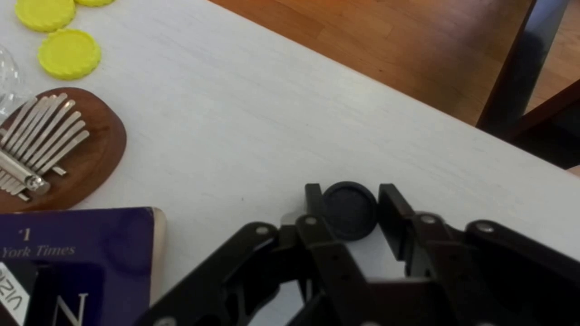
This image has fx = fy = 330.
**Question:** What depth would a depth sensor at the camera report for the black chip at pixel x=349, y=212?
1: 17.0cm
2: 54.5cm
3: 30.5cm
4: 97.3cm
**Answer:** 1

**Question:** What's the as-the-crow-flies distance from the black chip at pixel x=349, y=212 to point x=207, y=233?
1: 34.7cm
2: 75.8cm
3: 7.3cm
4: 15.9cm
**Answer:** 3

**Question:** quick check: point x=181, y=95 or point x=22, y=197 closer to cam?
1: point x=181, y=95
2: point x=22, y=197
**Answer:** 2

**Question:** depth from camera for point x=376, y=186
1: 18.2cm
2: 67.1cm
3: 35.0cm
**Answer:** 1

**Question:** How far away from the viewer does point x=178, y=113 sit?
1: 12.1cm
2: 18.9cm
**Answer:** 2

